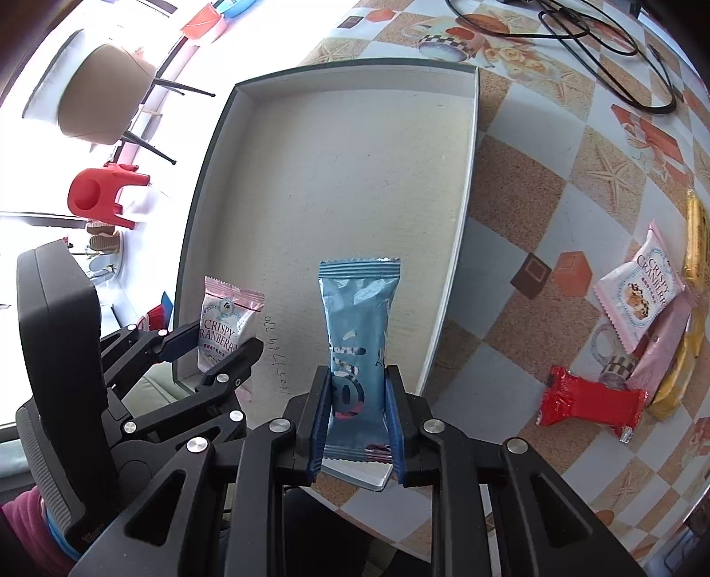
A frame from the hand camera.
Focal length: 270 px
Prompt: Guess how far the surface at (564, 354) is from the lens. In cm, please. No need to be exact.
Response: I'd say 20 cm.

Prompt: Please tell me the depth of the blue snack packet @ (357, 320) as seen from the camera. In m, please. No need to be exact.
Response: Approximately 0.10 m.

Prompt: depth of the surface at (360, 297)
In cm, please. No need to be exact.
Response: The camera is 10 cm from the surface at (360, 297).

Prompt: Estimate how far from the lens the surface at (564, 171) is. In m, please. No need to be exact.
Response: 0.19 m.

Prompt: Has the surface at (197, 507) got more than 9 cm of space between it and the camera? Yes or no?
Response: No

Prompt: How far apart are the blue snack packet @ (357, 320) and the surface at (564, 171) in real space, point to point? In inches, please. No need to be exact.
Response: The distance is about 11 in.

